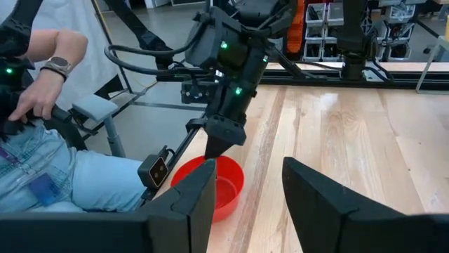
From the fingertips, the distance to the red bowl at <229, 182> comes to 31 centimetres.
